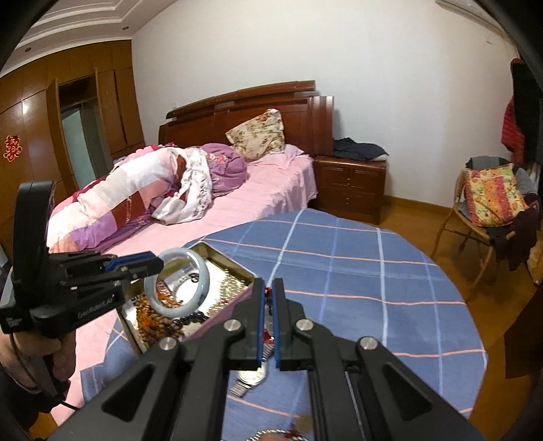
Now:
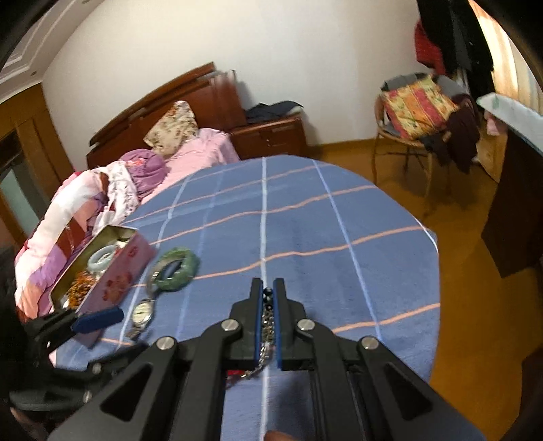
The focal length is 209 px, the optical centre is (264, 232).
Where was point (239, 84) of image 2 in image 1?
[335, 112]
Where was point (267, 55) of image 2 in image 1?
[368, 91]
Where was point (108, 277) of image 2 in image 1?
[214, 321]
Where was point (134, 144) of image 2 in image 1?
[214, 134]
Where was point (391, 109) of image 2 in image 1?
[470, 189]
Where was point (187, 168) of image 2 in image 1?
[269, 182]
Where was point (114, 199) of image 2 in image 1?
[188, 189]
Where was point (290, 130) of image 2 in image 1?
[372, 176]
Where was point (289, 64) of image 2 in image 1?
[386, 108]
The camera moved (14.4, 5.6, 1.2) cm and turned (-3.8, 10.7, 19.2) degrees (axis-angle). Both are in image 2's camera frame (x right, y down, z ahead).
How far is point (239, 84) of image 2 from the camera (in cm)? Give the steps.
Match in image 1: (335, 112)
Lens distortion: too large to triangulate
Depth ≈ 141.6 cm
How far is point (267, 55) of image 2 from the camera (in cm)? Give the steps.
Match in image 1: (368, 91)
Lens distortion: too large to triangulate
Depth ≈ 122.1 cm
